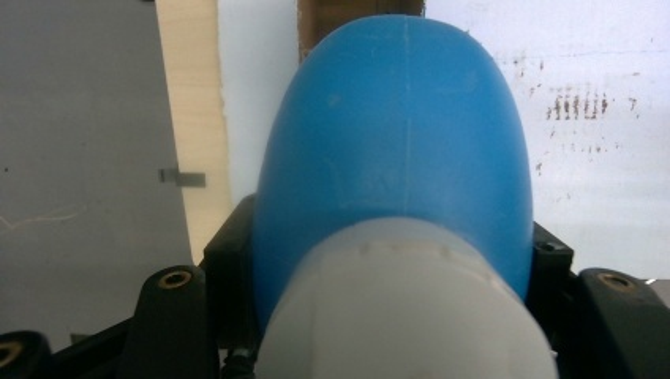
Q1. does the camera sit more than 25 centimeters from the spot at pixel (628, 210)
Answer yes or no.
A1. Yes.

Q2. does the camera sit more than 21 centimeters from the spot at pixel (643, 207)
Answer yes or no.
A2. Yes.

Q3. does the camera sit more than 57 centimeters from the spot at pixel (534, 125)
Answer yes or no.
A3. No.

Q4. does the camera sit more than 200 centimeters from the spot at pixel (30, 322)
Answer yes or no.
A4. No.

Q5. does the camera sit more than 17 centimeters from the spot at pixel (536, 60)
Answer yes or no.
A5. Yes.

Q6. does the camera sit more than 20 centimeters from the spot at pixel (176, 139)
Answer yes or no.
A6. Yes.

